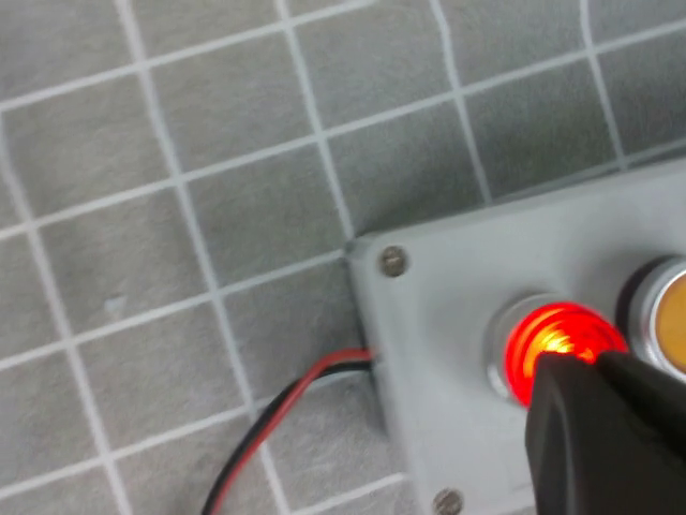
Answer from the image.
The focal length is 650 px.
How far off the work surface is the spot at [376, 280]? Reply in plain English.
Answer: Relative to the work surface, the height of the spot at [376, 280] is 6.6 centimetres.
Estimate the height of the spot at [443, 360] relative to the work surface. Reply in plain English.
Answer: Measured up from the work surface, the spot at [443, 360] is at 6.7 centimetres.
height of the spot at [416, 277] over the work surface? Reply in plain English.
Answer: The spot at [416, 277] is 6.7 centimetres above the work surface.
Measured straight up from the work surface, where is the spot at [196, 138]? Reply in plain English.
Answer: The spot at [196, 138] is 0.0 centimetres above the work surface.
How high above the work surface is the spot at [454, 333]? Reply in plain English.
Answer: Relative to the work surface, the height of the spot at [454, 333] is 6.7 centimetres.
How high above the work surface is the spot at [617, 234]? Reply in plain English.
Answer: The spot at [617, 234] is 6.9 centimetres above the work surface.
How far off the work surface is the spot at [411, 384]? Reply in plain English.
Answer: Measured up from the work surface, the spot at [411, 384] is at 6.6 centimetres.
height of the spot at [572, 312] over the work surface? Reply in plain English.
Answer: Measured up from the work surface, the spot at [572, 312] is at 8.7 centimetres.
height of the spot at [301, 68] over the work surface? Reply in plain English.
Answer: The spot at [301, 68] is 0.0 centimetres above the work surface.
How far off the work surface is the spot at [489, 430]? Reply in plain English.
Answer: The spot at [489, 430] is 6.6 centimetres above the work surface.
